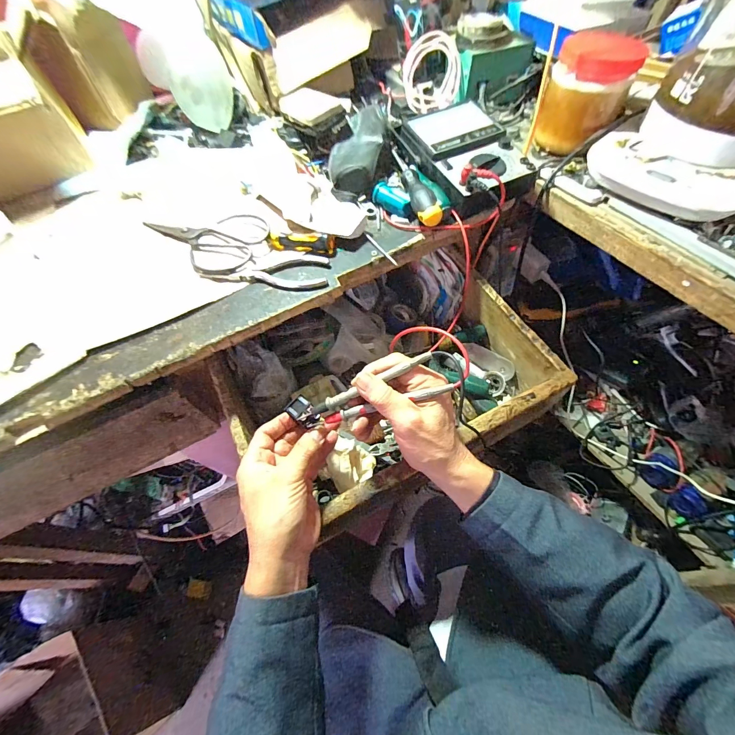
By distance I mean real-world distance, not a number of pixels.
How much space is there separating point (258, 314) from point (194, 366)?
150 millimetres

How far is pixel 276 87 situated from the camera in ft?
1.763

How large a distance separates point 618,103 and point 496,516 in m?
0.513

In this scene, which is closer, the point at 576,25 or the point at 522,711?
the point at 522,711

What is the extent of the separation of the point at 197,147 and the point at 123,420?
1.435 ft

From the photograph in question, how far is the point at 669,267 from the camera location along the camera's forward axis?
1.236ft

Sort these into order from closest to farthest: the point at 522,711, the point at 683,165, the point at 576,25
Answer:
1. the point at 522,711
2. the point at 683,165
3. the point at 576,25

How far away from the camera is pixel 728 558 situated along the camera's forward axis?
534mm

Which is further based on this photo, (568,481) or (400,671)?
(568,481)

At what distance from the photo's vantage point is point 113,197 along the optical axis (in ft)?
1.717

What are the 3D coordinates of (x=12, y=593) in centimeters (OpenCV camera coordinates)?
(-82.7, 52.6, 81.1)

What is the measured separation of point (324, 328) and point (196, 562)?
0.780 metres

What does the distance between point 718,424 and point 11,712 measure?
1.472 m

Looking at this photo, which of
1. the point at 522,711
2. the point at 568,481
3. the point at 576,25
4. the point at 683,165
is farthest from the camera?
the point at 568,481

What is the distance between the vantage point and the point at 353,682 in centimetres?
44.5

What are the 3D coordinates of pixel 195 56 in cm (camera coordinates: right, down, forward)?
(-27.4, -49.6, 55.4)

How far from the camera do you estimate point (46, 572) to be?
31.78 inches

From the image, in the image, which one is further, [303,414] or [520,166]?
[520,166]

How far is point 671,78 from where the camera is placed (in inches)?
15.39

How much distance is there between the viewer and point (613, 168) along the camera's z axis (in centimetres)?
40.3

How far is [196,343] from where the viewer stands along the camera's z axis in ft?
1.224

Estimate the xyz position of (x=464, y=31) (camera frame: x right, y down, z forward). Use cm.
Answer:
(14.1, -48.5, 50.3)

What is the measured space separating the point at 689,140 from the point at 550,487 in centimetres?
66.3
